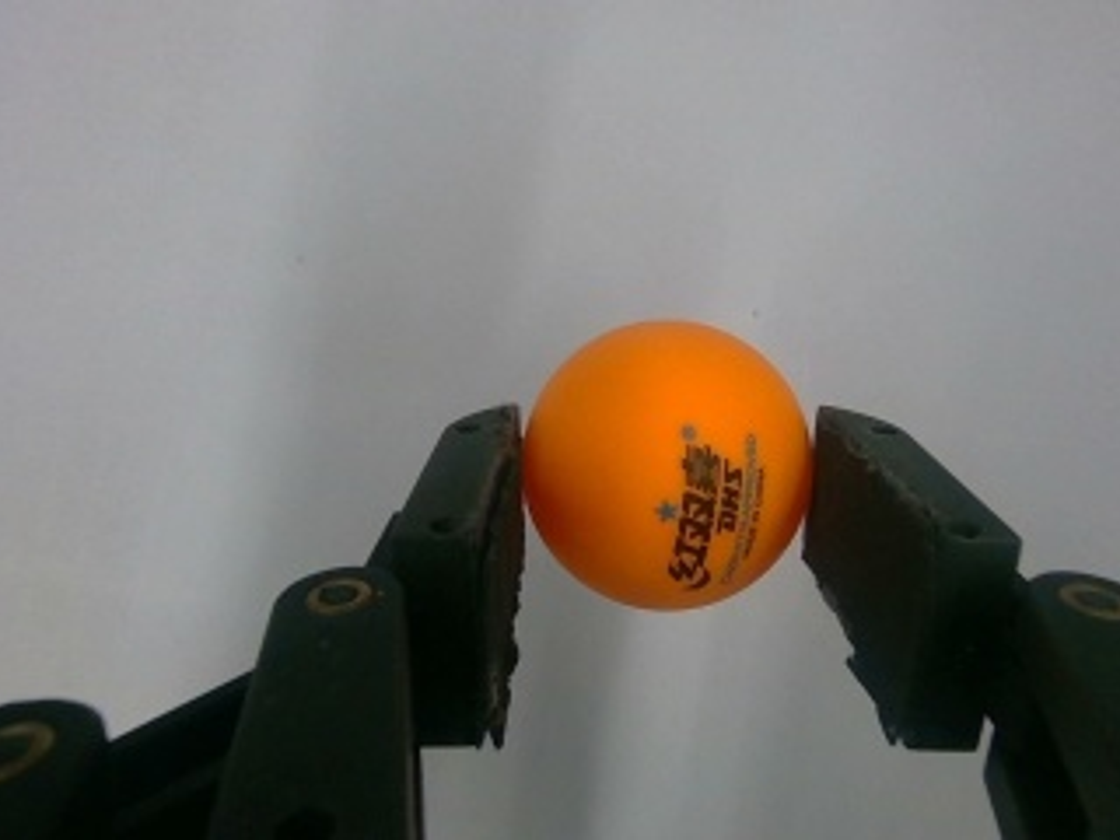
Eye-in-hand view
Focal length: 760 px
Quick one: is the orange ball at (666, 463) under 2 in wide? Yes
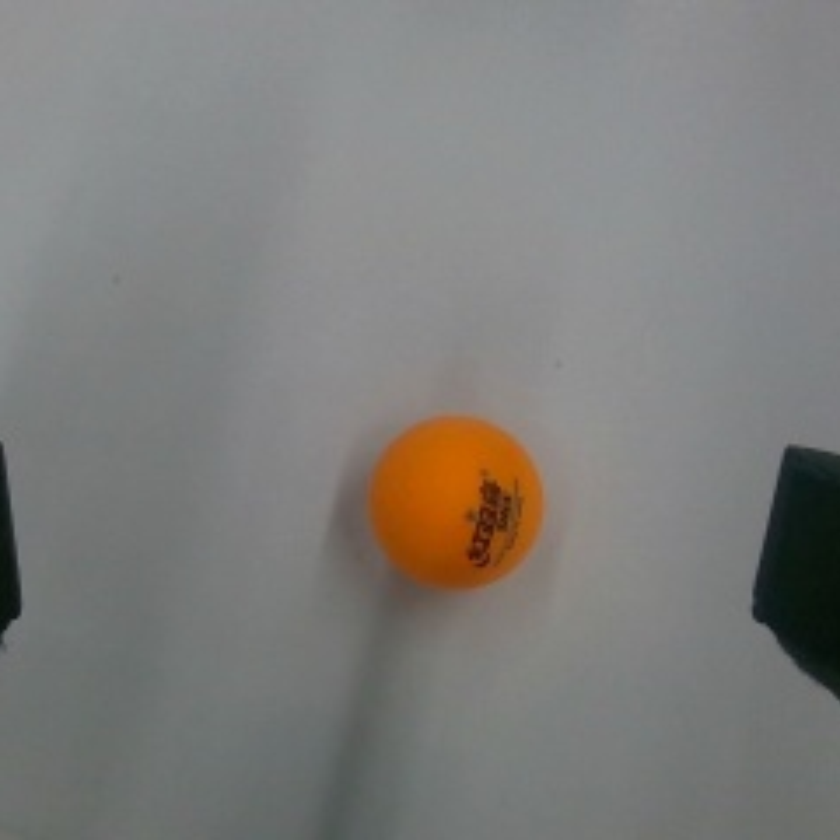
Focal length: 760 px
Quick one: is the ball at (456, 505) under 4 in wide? Yes
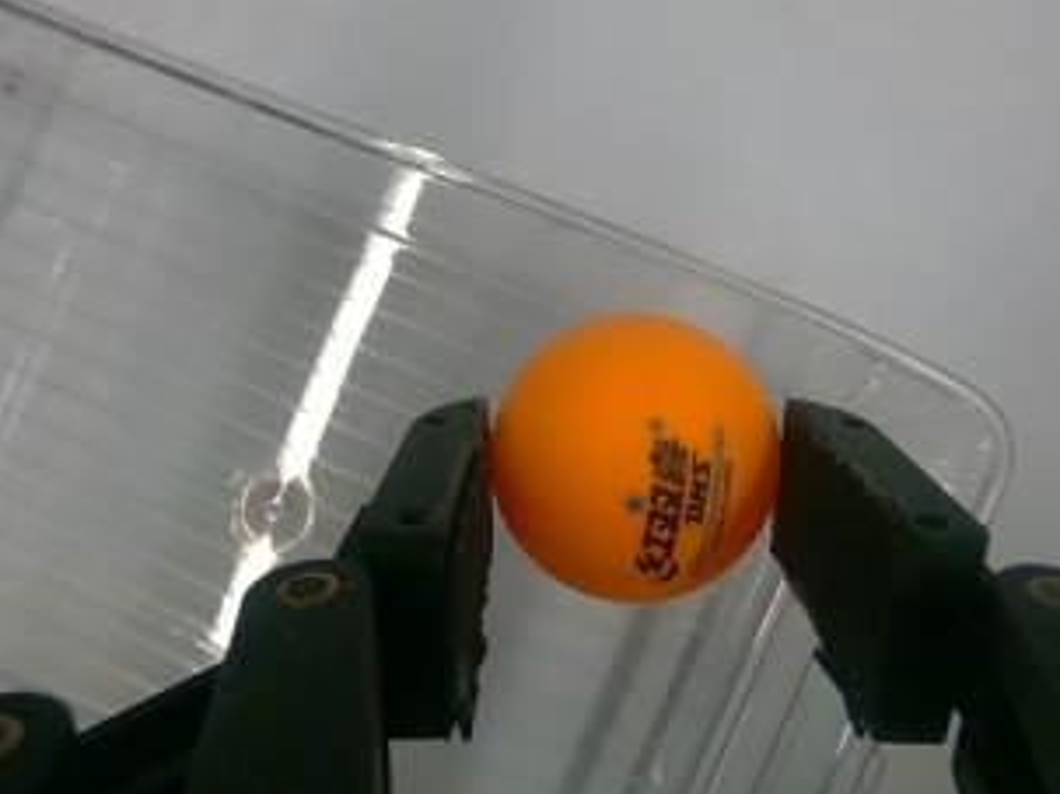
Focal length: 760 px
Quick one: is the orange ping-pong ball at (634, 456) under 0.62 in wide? No
